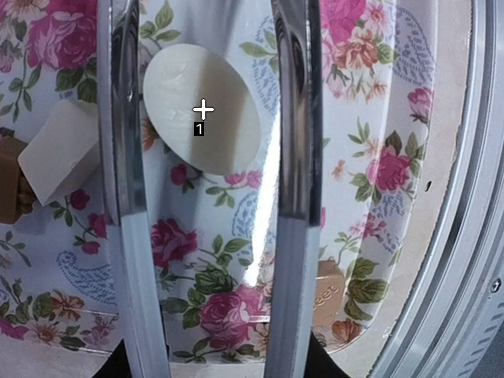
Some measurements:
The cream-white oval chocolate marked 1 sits 8.6 cm from the camera.
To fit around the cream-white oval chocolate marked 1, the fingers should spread 2.8 cm.
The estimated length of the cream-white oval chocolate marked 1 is 4.0 cm.
